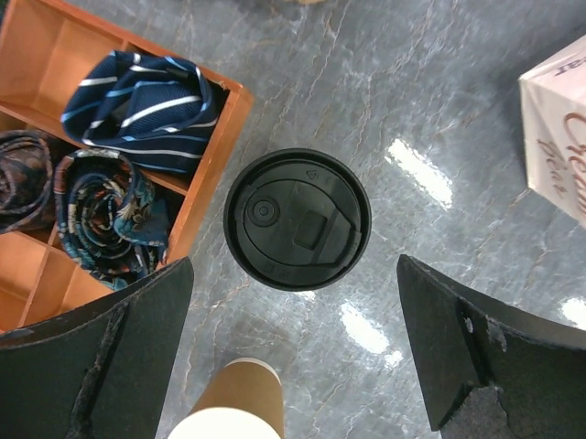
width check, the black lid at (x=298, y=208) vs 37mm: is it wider yes
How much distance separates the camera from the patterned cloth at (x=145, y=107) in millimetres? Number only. 233
